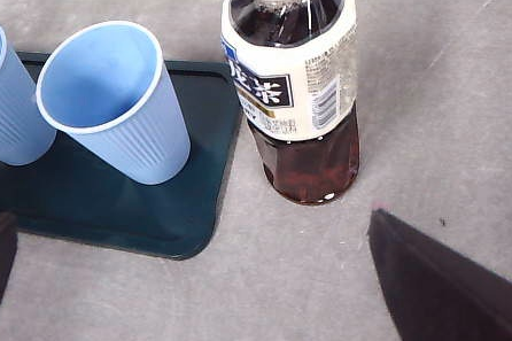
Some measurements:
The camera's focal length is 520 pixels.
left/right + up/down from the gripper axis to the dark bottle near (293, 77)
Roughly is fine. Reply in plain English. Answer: 43 mm to the right and 2 mm up, then it's aligned.
